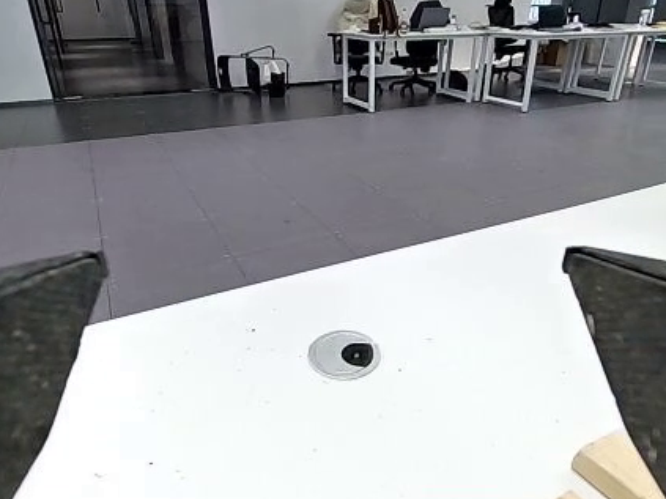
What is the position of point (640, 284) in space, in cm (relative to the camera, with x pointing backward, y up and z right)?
(-7.0, -0.5, 4.7)

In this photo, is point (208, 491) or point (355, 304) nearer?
point (208, 491)

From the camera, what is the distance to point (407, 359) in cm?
39.8

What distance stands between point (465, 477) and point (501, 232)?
40.0 cm

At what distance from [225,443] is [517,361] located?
0.785 feet

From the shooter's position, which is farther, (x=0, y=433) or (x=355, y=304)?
(x=355, y=304)

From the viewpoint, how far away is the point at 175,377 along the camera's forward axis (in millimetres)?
388

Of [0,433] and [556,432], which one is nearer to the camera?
[0,433]

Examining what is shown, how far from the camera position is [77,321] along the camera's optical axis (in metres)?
0.09

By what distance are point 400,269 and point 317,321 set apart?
0.13 meters

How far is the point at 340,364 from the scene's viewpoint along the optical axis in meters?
0.39

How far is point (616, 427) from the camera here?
1.051 ft

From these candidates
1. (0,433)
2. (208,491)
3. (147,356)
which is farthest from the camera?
(147,356)

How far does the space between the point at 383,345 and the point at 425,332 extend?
4.4 cm

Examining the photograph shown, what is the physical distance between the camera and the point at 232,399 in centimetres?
36.4

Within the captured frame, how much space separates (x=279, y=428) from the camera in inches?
13.15

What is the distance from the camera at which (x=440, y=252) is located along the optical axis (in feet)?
1.88

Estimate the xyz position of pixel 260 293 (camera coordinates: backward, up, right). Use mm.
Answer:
(-500, -46, -75)

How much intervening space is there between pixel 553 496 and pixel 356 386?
0.15 meters

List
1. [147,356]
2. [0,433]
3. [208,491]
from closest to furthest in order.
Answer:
[0,433] < [208,491] < [147,356]

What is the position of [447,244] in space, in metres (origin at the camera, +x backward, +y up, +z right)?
(-0.592, 0.006, 0.146)

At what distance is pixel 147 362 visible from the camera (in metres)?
0.40
